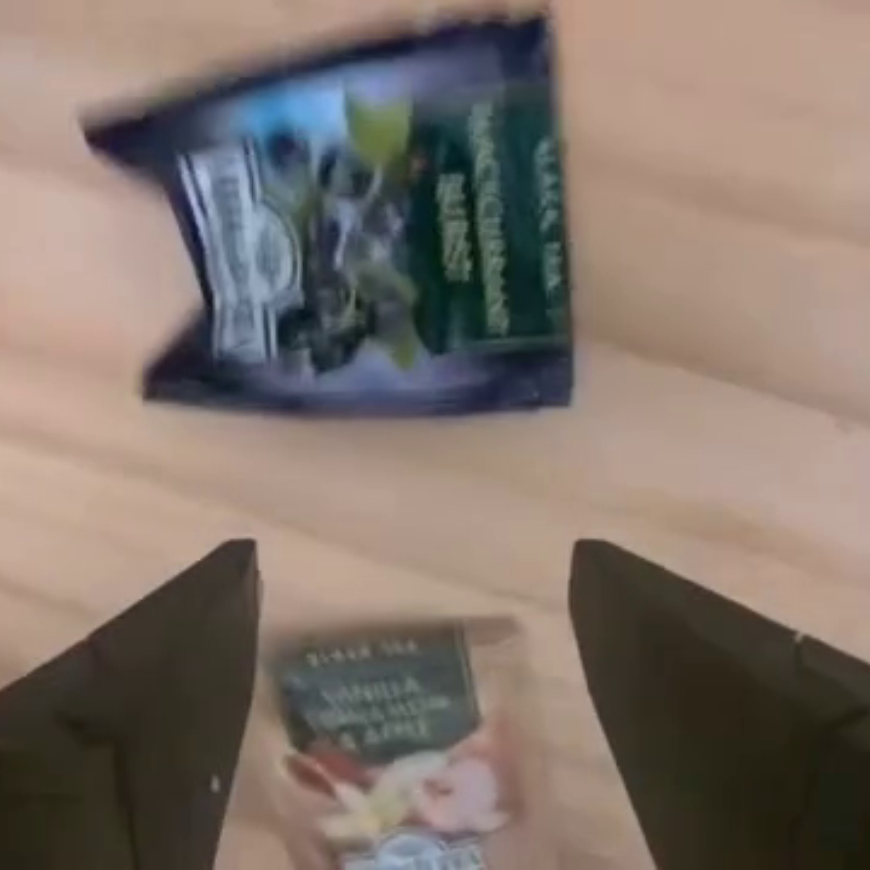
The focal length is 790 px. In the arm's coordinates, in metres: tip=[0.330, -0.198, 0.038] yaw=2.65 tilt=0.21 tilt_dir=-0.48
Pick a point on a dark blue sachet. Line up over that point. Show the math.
Dark blue sachet: pixel (368, 223)
Spot straight below the gripper: (453, 453)
Offset right in the image ≈ -0.014 m
Offset up in the image ≈ 0.045 m
Image right, in the arm's axes = (cos(yaw), sin(yaw)) = (cos(2.65), sin(2.65)) = (-0.882, 0.472)
Image up, in the arm's axes = (-sin(yaw), cos(yaw)) = (-0.472, -0.882)
Move = offset right · image right + offset up · image up = -0.014 · (-0.882, 0.472) + 0.045 · (-0.472, -0.882) = (-0.009, -0.046) m
Goal = tip + move = (0.330, -0.198) + (-0.009, -0.046) = (0.321, -0.244) m
Distance to move = √((-0.009)² + (-0.046)²) = 0.047 m
Lined up to begin with (within 0.02 m)? 0.047 ≥ 0.02, so no
